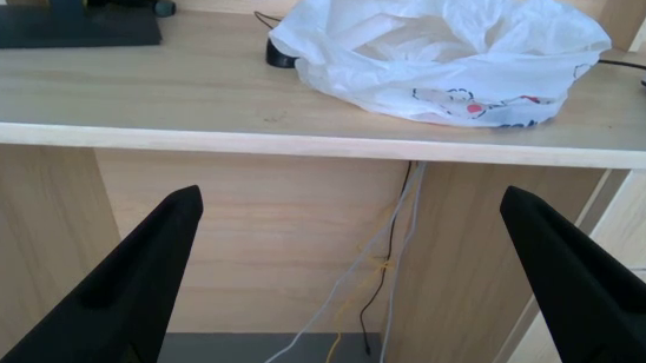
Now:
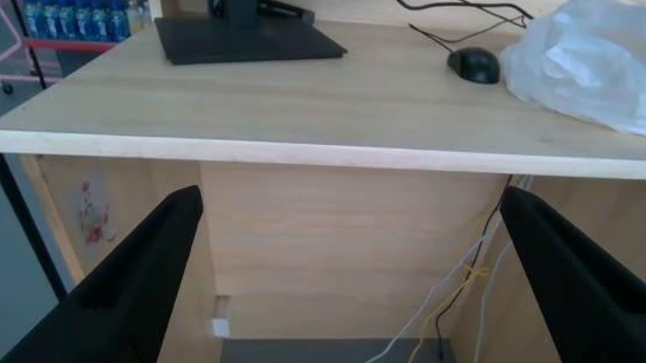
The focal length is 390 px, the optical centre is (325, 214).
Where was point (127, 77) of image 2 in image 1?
out of view
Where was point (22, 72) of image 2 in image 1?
hidden
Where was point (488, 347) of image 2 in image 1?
[399, 344]
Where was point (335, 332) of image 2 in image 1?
[263, 327]
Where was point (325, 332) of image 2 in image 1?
[253, 326]
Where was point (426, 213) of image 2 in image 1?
[328, 209]
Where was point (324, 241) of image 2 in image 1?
[232, 235]
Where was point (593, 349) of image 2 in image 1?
on the gripper
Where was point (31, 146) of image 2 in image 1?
out of view
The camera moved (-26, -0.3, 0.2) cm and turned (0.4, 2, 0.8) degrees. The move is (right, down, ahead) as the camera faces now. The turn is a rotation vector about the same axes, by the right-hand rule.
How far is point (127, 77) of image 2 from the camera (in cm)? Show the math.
In image 1: out of view, so can't triangulate
Estimated depth ≈ 37.7 cm
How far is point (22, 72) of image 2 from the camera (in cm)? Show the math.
In image 1: hidden, so can't triangulate
Estimated depth ≈ 210.9 cm
